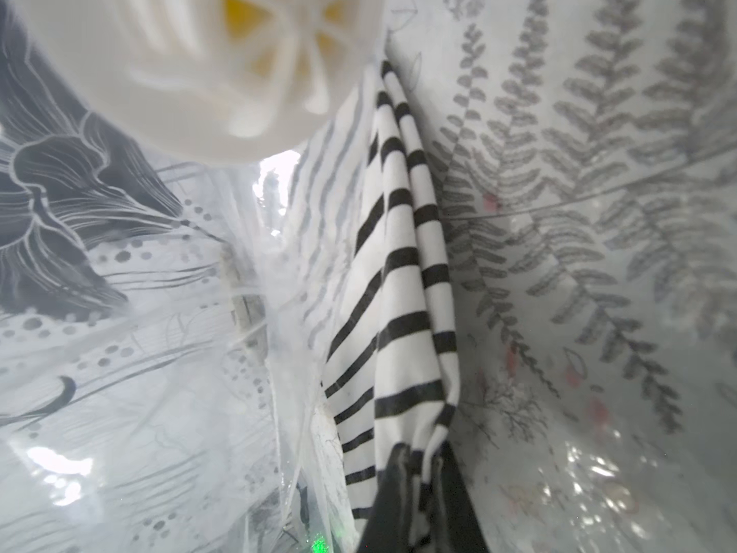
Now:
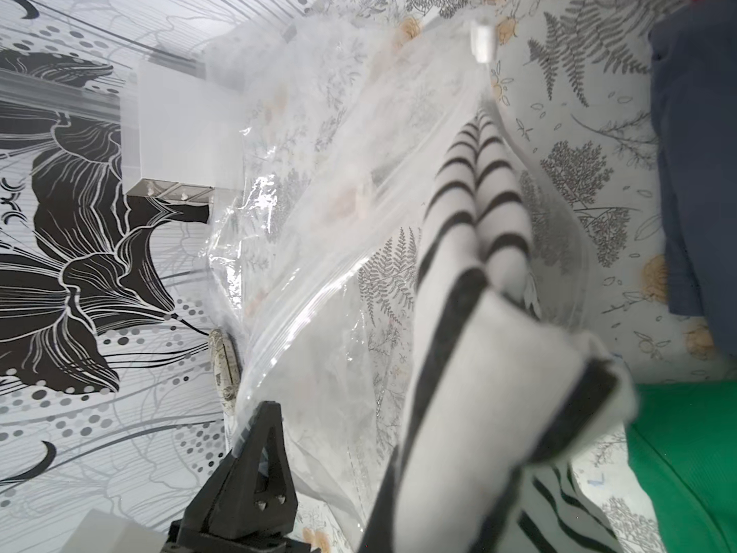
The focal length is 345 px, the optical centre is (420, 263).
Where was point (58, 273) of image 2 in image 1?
[7, 167]
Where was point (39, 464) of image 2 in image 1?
[59, 398]
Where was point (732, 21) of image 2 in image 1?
out of view
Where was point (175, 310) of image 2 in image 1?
[184, 215]
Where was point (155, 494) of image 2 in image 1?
[203, 421]
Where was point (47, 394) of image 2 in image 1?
[43, 322]
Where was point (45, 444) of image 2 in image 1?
[61, 379]
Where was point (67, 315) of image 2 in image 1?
[38, 225]
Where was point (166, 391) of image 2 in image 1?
[192, 314]
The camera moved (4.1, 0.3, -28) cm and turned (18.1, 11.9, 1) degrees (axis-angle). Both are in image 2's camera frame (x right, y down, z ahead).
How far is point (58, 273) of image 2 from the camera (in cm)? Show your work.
Match in image 1: (7, 167)
Lens distortion: small
With the camera's turn undone = (7, 167) rotated by (-18.1, -11.9, -1) degrees = (-202, 275)
Shift in x = -202 - 58 = -260 px
Pixels from centre = -202 - 420 = -622 px
Depth = (focal length · move right - pixels from centre · move ahead) / shift = (345 · 4.1 - (-622) · (-28)) / (-260) = (1414.5 - 17416) / (-260) = -16001.5 / (-260) = 61.5 cm
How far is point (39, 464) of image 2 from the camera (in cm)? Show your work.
Match in image 1: (59, 398)
Lens distortion: small, but non-square pixels can throw off triangulation
Depth ≈ 57.9 cm
